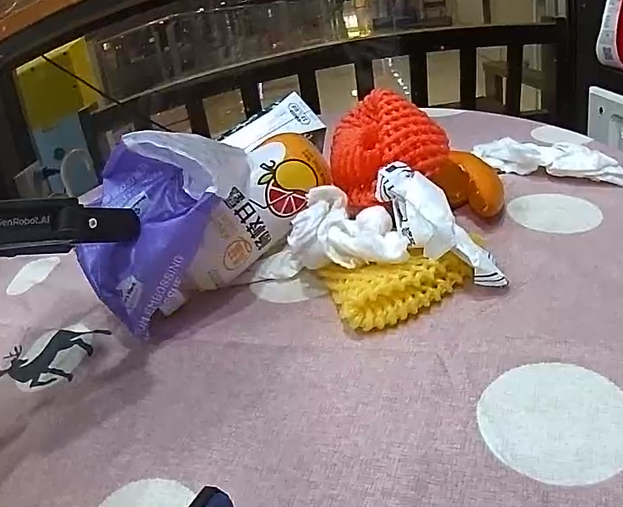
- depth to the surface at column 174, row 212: 0.288 m
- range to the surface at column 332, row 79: 1.254 m
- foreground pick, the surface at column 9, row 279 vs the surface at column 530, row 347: the surface at column 530, row 347
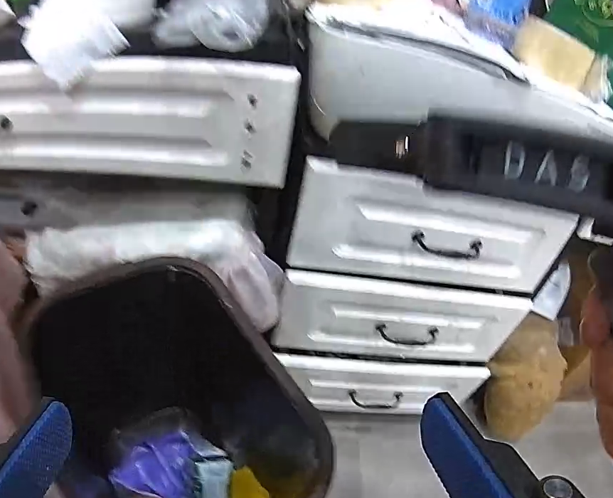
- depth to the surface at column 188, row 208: 0.593 m
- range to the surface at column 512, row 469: 0.075 m
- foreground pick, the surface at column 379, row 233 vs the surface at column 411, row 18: the surface at column 411, row 18
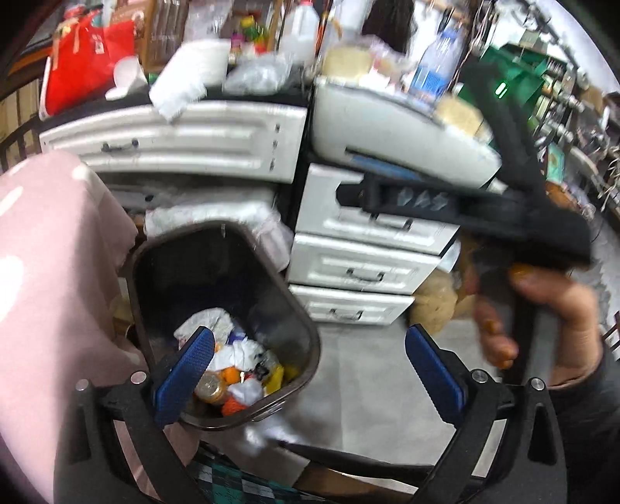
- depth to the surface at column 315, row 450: 0.274 m
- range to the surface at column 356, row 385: 0.750 m
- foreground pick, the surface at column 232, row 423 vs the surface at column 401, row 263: the surface at column 232, row 423
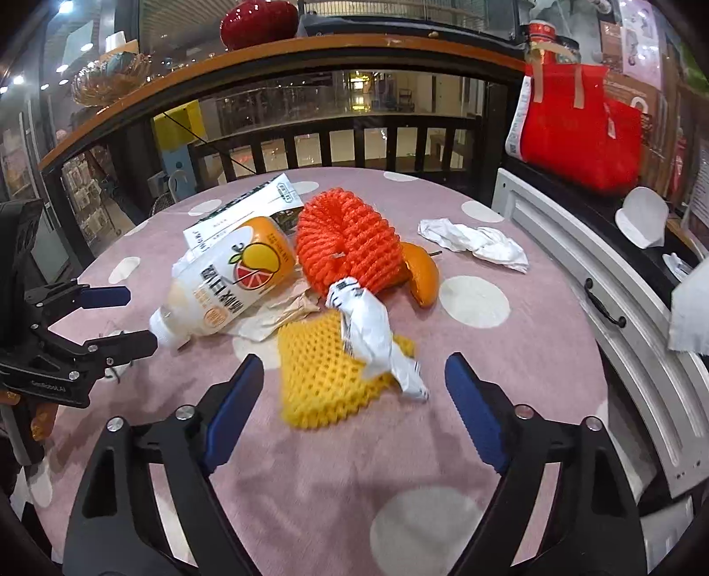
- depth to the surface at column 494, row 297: 0.238 m
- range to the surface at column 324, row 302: 0.235 m
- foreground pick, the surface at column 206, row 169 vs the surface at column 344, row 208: the surface at column 344, row 208
